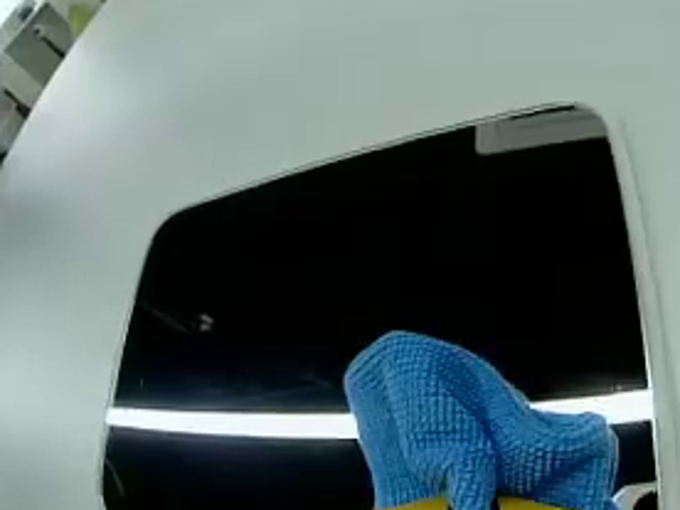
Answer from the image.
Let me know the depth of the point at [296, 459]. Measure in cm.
Seen from the camera, the point at [296, 459] lies at a depth of 16.3 cm.
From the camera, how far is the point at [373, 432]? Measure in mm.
The range from the camera to the point at [373, 432] is 123 mm.
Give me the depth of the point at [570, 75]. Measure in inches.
The estimated depth of the point at [570, 75] from the camera is 7.2 in.
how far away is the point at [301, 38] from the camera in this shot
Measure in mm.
Relative to the camera, the point at [301, 38] sits at a depth of 309 mm.
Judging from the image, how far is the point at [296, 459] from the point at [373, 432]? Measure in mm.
The point at [296, 459] and the point at [373, 432] sit about 52 mm from each other.
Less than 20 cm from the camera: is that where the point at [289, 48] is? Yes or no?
no
